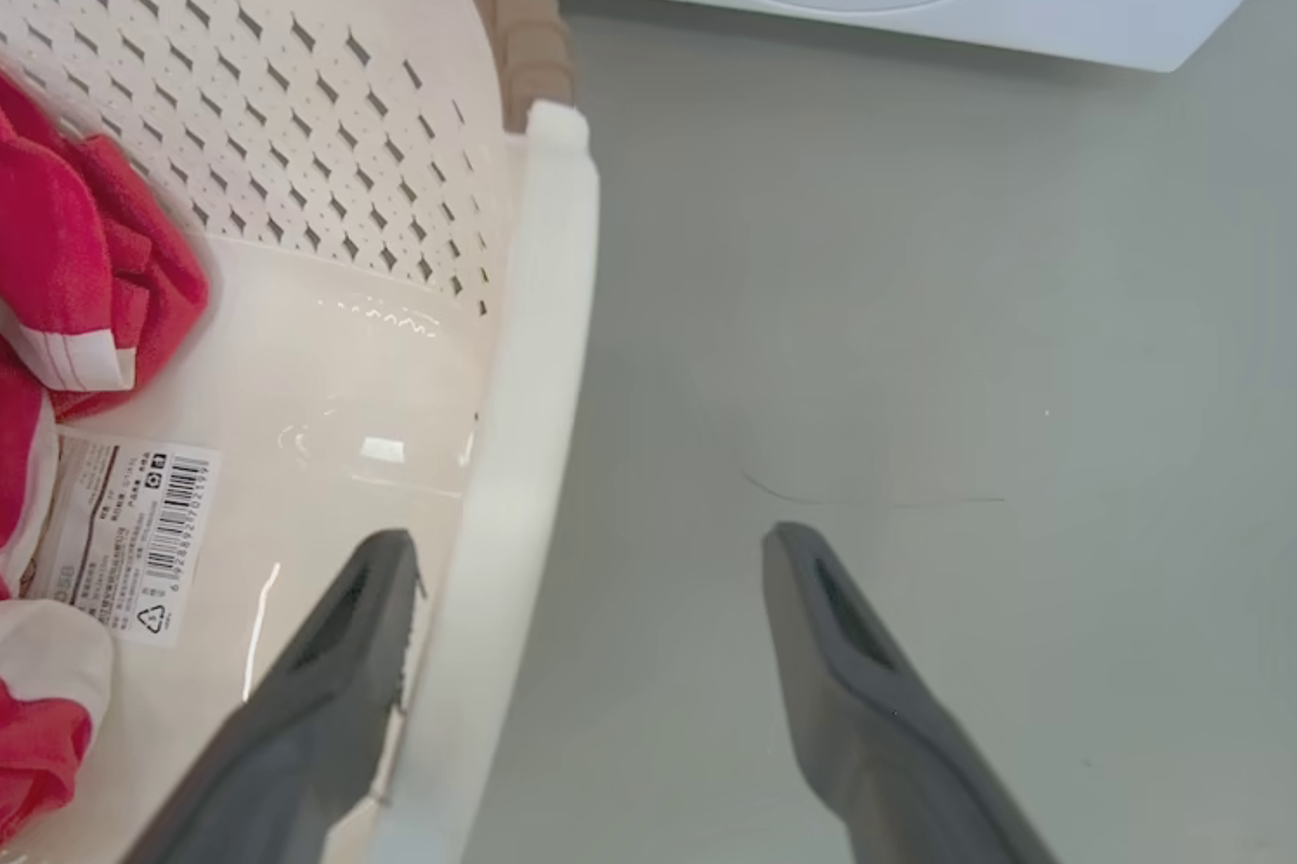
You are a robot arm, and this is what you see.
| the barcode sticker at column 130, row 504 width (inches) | 1.7 |
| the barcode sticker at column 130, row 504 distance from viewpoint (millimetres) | 235 |
